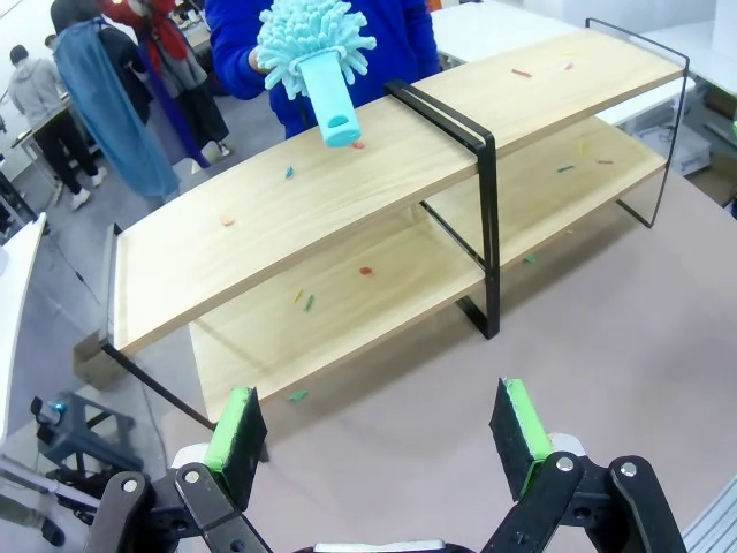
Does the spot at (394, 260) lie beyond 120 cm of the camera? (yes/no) no
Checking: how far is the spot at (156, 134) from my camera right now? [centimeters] 237.2 cm
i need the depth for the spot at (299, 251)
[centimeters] 36.4 cm
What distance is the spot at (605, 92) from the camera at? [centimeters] 41.1 cm
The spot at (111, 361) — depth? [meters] 1.763 m
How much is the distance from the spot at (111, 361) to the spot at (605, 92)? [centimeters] 215.3 cm
